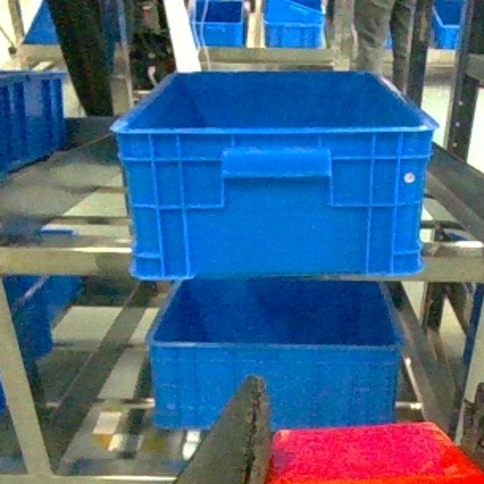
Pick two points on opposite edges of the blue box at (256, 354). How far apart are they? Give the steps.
Real size ≈ 41.0 cm
Endpoints: (149, 354), (400, 354)
Size in pixels = 400 - 149 = 251 px
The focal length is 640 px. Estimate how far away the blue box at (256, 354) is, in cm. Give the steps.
Distance = focal length × real size / size in pixels = 640 × 41.0 / 251 = 104.5 cm
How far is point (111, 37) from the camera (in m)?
1.36
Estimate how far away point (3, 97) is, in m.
1.15
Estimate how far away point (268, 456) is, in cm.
7.7
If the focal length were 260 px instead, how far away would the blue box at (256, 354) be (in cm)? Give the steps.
Distance = focal length × real size / size in pixels = 260 × 41.0 / 251 = 42.5 cm
